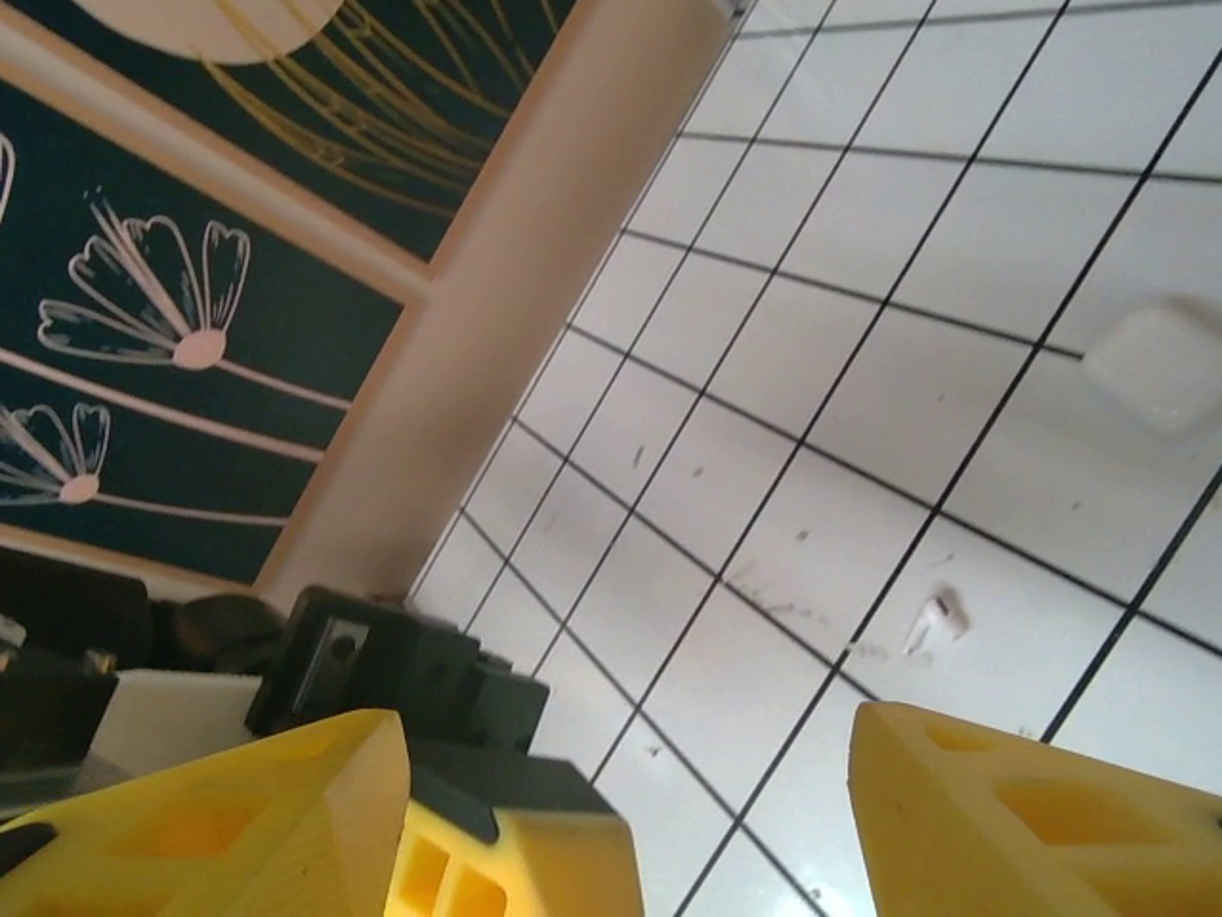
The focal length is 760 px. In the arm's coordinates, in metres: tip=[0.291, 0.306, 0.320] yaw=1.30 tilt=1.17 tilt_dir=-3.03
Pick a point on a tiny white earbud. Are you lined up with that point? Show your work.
Tiny white earbud: pixel (934, 616)
Spot straight below the gripper: (1163, 866)
Offset right in the picture ≈ -0.059 m
Offset up in the picture ≈ 0.115 m
Picture right, in the arm's axes = (cos(yaw), sin(yaw)) = (cos(1.30), sin(1.30)) = (0.267, 0.964)
Picture up, in the arm's axes = (-sin(yaw), cos(yaw)) = (-0.964, 0.267)
Move = offset right * picture right + offset up * picture up = -0.059 * (0.267, 0.964) + 0.115 * (-0.964, 0.267) = (-0.127, -0.026) m
New position = tip + move = (0.291, 0.306) + (-0.127, -0.026) = (0.164, 0.280) m
Distance to move = sqrt((-0.127)^2 + (-0.026)^2) = 0.130 m
Lined up (within 0.02 m)? 0.130 >= 0.02, so no
